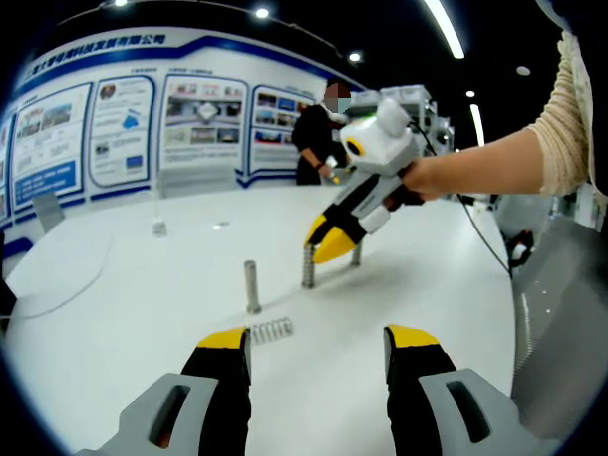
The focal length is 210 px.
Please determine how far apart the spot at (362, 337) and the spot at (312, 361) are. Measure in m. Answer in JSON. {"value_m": 0.056}
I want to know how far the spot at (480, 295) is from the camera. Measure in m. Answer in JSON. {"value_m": 0.221}
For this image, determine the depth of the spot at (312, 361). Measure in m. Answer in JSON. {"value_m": 0.152}
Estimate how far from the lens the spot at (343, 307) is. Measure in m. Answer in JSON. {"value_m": 0.224}
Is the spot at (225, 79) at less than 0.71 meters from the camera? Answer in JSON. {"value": false}
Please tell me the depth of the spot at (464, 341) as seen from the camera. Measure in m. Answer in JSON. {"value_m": 0.150}
